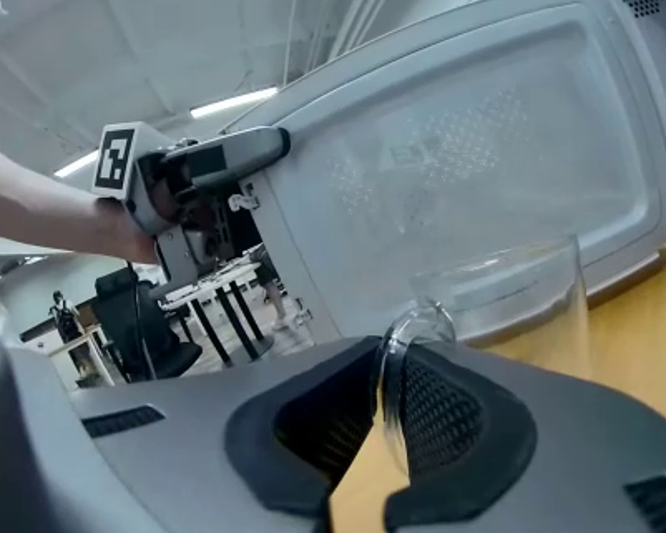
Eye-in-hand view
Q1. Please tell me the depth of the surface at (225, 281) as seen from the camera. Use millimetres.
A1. 2656 millimetres

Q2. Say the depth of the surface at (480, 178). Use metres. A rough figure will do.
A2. 0.15 metres

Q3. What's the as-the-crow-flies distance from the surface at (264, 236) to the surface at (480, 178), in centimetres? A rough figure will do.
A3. 18 centimetres

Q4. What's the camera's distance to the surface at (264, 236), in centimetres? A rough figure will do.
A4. 22 centimetres

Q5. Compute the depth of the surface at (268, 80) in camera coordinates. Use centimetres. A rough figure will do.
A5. 348 centimetres

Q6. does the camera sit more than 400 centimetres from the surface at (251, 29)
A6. no

